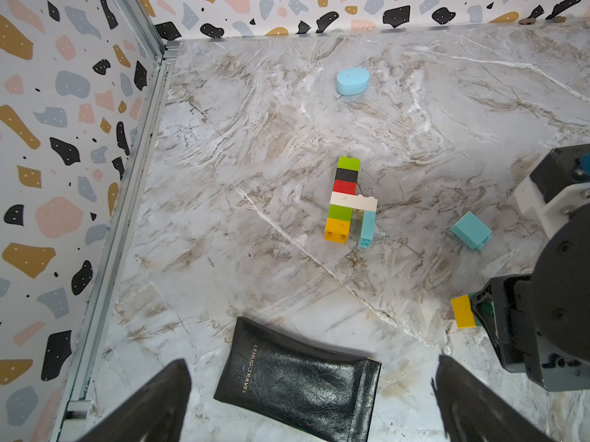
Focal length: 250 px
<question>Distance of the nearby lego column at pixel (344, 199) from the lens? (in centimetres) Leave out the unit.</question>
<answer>34.3</answer>
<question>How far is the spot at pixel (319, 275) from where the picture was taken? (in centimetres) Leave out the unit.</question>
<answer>33.9</answer>
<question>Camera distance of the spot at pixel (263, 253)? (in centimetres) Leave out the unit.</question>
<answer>35.9</answer>
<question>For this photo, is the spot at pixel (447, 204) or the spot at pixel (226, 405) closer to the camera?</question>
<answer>spot at pixel (226, 405)</answer>
